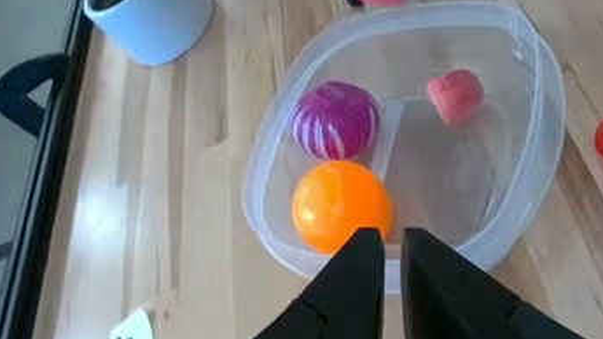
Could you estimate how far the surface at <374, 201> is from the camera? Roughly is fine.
29 cm
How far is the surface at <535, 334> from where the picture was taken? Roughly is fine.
6 cm
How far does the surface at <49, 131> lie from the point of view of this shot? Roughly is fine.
55 cm
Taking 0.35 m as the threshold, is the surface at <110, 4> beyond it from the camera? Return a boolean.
true
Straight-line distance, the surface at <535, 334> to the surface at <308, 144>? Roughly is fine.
28 cm
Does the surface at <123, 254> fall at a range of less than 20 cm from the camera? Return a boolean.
false
